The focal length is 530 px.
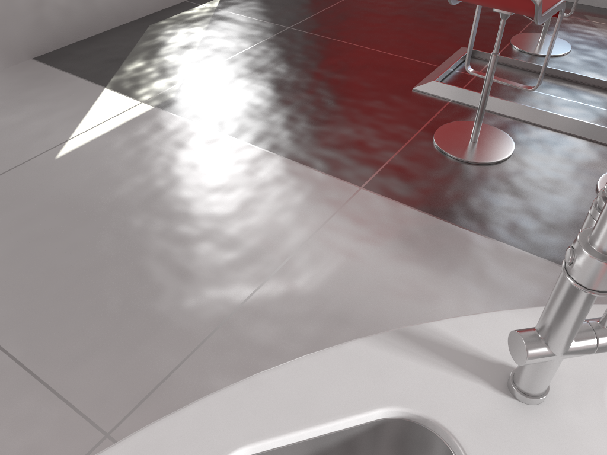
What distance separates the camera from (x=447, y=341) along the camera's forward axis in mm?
740

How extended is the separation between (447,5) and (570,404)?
4.43 metres

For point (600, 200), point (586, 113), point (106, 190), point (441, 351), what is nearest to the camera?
point (600, 200)

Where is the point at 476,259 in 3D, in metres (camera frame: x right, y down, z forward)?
(0.70, 0.13, 2.12)

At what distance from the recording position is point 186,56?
3647mm

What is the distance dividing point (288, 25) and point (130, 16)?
4.09ft

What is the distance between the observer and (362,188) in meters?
2.49

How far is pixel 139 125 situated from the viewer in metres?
2.93

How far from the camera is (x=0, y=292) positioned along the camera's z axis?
1.98m

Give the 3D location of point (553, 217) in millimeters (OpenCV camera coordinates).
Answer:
(1110, -46, 2331)

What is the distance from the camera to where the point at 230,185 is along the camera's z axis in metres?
2.50

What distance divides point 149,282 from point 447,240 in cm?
122

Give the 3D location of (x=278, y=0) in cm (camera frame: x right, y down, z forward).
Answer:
(-21, -197, 456)

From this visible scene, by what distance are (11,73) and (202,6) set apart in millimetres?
1694

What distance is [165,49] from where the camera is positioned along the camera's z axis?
3.74 meters

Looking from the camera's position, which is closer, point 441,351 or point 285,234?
point 441,351

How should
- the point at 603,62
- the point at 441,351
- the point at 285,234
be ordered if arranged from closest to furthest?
1. the point at 441,351
2. the point at 285,234
3. the point at 603,62

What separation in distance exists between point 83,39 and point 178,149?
5.82 feet

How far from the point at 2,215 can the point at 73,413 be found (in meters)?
1.14

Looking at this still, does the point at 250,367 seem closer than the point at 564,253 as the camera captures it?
Yes

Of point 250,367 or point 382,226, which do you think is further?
point 382,226

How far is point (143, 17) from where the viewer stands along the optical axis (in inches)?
167

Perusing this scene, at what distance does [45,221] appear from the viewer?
2.30 metres
